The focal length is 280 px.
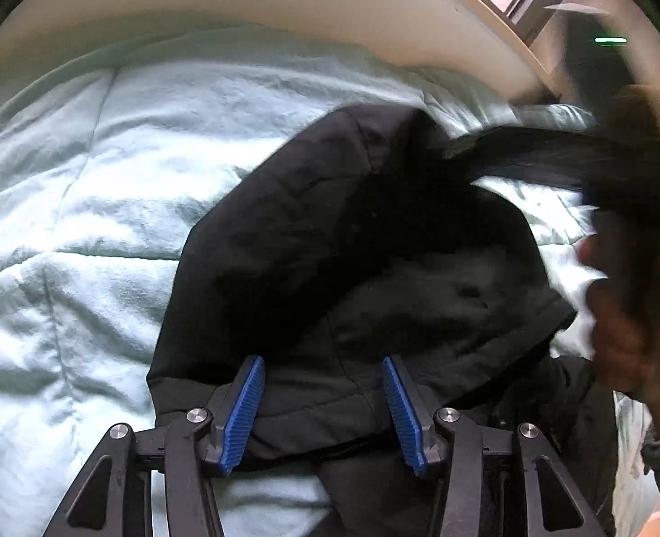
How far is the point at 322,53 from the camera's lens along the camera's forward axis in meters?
0.302

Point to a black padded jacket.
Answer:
(355,249)

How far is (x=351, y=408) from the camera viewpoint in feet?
0.369

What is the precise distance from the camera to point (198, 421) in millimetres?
67

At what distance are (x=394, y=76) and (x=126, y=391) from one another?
47.7 cm

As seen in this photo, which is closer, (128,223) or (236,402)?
(236,402)

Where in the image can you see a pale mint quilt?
[82,204]

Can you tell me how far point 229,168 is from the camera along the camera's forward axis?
0.592 feet

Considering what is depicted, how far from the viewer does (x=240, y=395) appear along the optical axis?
0.085 m

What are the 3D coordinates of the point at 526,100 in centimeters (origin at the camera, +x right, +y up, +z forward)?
(47.3, 41.5, 46.2)

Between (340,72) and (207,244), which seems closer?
(207,244)

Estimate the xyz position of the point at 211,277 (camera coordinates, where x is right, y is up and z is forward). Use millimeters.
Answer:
(-51, -3, 114)

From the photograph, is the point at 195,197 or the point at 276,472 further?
the point at 195,197

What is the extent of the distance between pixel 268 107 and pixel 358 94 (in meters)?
0.123

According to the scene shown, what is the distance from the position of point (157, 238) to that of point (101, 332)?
6.0 centimetres

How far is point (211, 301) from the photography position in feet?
0.377

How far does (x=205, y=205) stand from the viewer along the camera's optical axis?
160 millimetres

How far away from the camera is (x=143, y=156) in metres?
0.155

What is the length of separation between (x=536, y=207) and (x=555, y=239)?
62 millimetres
